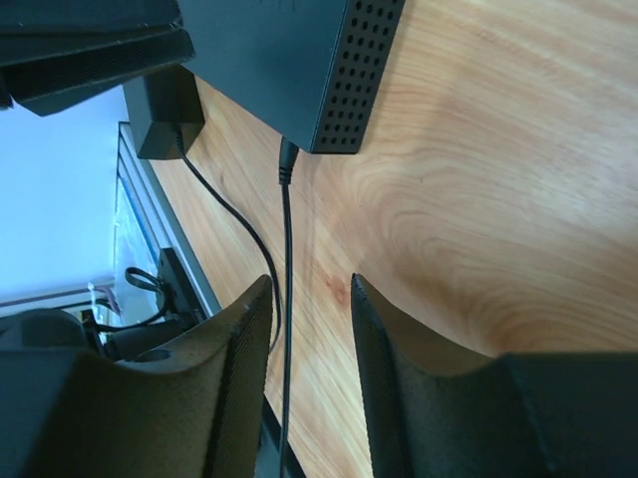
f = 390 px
The segment joining the surface at (311, 50) and the surface at (605, 272) has a length of 0.11 meters.
Depth-wise, of the surface at (605, 272) and the surface at (342, 34), the nearer is the surface at (605, 272).
The z-distance from the camera to the surface at (322, 453) is 0.20 meters.
